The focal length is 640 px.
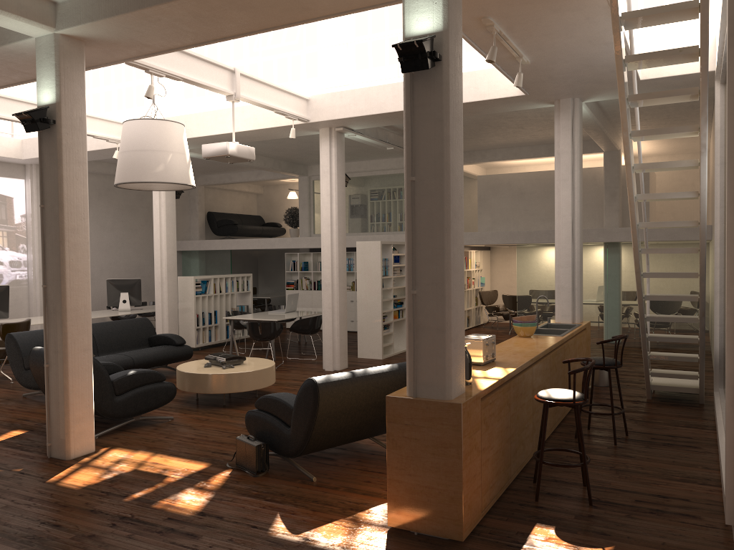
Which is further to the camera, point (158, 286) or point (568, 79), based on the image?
point (158, 286)

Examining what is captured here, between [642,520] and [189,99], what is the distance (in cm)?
1338

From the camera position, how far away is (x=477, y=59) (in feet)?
39.0

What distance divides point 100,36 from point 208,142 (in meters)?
6.94

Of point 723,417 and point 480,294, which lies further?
point 480,294

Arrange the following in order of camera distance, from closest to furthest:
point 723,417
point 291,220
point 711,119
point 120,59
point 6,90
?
point 723,417, point 120,59, point 711,119, point 6,90, point 291,220

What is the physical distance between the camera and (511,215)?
60.1 ft

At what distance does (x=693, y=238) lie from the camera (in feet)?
48.8

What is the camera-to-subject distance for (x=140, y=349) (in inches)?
489

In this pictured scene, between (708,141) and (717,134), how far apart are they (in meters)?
9.04

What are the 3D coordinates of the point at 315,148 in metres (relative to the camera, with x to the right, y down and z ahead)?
(-1.42, -3.47, 17.43)

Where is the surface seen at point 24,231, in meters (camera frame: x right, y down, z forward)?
(-9.43, -1.19, 17.51)

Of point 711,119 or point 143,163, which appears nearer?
point 143,163

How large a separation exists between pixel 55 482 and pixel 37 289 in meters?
12.3

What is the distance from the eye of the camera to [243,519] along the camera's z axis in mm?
5753

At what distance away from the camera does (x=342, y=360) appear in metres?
13.2

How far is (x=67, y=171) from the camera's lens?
24.5 feet

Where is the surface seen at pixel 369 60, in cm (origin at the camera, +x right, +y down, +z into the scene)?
(5, -440, 1302)

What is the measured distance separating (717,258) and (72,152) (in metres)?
8.85

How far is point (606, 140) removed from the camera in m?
14.8

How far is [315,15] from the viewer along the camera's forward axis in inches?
272

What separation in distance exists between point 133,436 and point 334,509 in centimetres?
379

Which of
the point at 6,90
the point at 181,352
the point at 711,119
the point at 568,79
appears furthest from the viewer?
the point at 6,90
